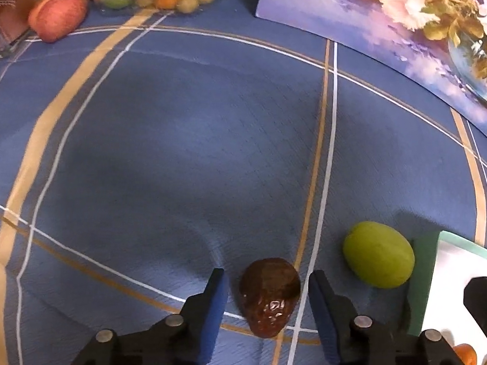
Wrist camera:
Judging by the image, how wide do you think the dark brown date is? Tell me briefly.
About 3.1cm across.
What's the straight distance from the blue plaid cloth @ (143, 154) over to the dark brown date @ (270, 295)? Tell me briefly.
Estimated: 11.8cm.
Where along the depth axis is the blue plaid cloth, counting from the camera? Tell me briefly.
The blue plaid cloth sits about 14.2cm away.
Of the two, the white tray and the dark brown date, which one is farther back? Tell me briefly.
I think the white tray.
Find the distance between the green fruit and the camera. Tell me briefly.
12.6cm.
